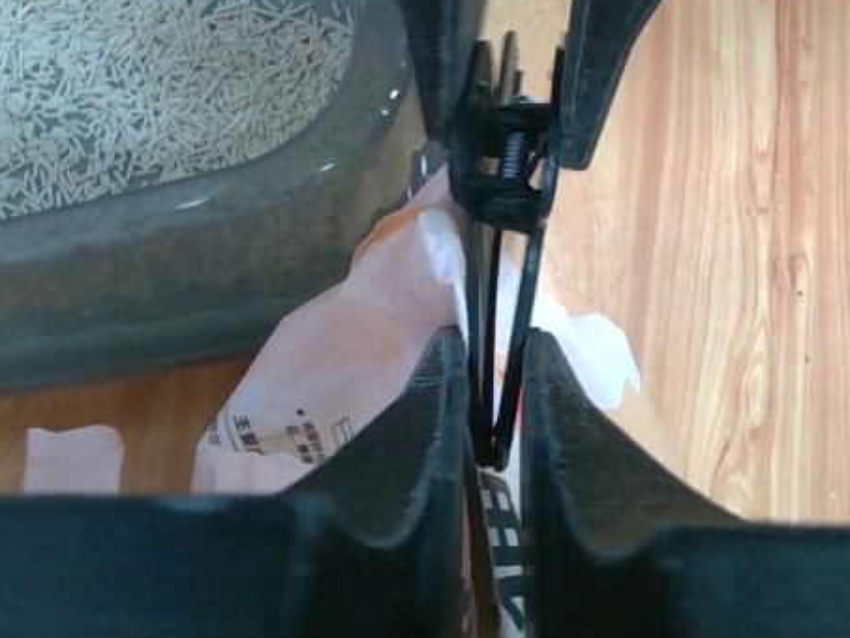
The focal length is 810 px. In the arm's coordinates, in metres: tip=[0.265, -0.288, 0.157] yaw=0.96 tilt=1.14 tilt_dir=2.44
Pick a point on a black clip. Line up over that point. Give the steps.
Black clip: pixel (505, 171)
Where the gripper would land: (417, 399)
Error right in the picture: about -0.002 m
Error up in the picture: about 0.029 m
Picture right, in the arm's axes = (cos(yaw), sin(yaw)) = (cos(0.96), sin(0.96)) = (0.574, 0.819)
Picture up, in the arm's axes = (-sin(yaw), cos(yaw)) = (-0.819, 0.574)
Move = error right * picture right + error up * picture up = -0.002 * (0.574, 0.819) + 0.029 * (-0.819, 0.574) = (-0.025, 0.015) m
Target = tip + move = (0.265, -0.288) + (-0.025, 0.015) = (0.240, -0.273) m
Length of the move = sqrt((-0.025)^2 + 0.015^2) = 0.029 m
Already lined up (within 0.02 m)? 0.029 >= 0.02, so no
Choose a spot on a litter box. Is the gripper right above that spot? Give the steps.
Litter box: pixel (68, 284)
Where the gripper would land: (417, 399)
Error right in the picture: about -0.090 m
Error up in the picture: about 0.017 m
Picture right, in the arm's axes = (cos(yaw), sin(yaw)) = (cos(0.96), sin(0.96)) = (0.574, 0.819)
Picture up, in the arm's axes = (-sin(yaw), cos(yaw)) = (-0.819, 0.574)
Move = error right * picture right + error up * picture up = -0.090 * (0.574, 0.819) + 0.017 * (-0.819, 0.574) = (-0.066, -0.064) m
Target = tip + move = (0.265, -0.288) + (-0.066, -0.064) = (0.199, -0.352) m
Length of the move = sqrt((-0.066)^2 + (-0.064)^2) = 0.092 m
Lined up (within 0.02 m)? 0.092 >= 0.02, so no
